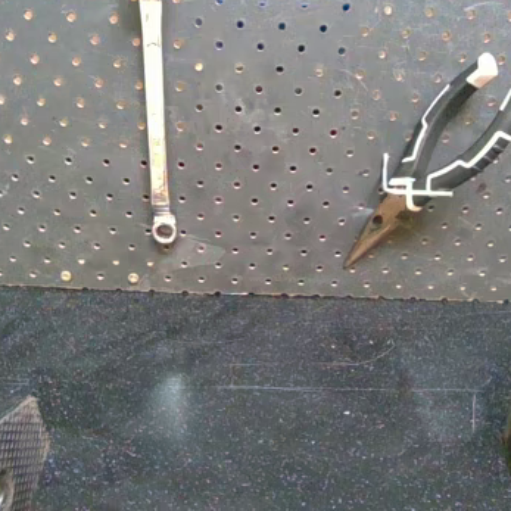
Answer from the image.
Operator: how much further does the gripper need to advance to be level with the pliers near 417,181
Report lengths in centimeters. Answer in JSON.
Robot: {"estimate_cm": 24.1}
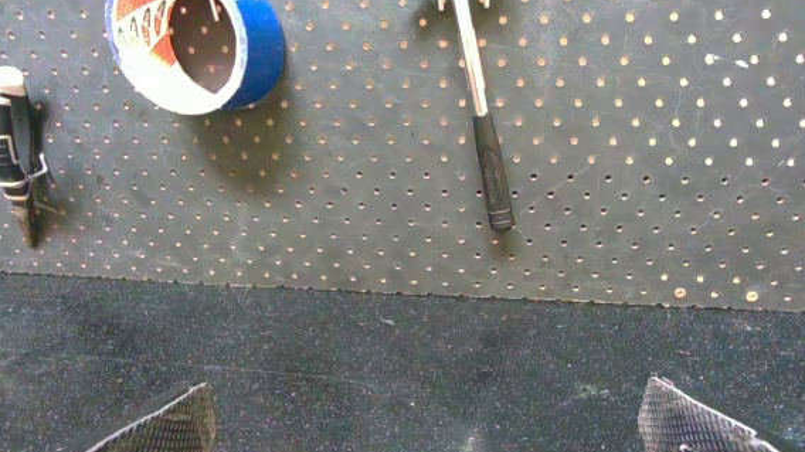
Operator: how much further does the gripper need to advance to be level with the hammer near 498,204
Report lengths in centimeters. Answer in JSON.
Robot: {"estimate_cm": 24.3}
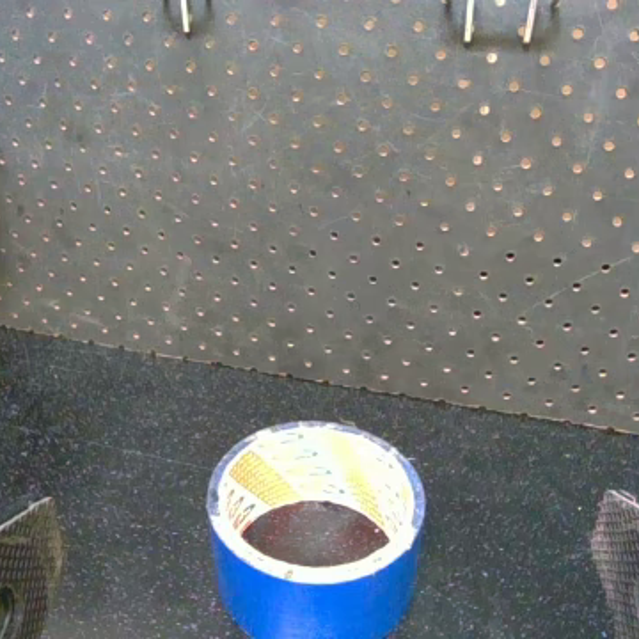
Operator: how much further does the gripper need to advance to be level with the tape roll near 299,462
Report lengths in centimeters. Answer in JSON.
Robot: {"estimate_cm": 13.8}
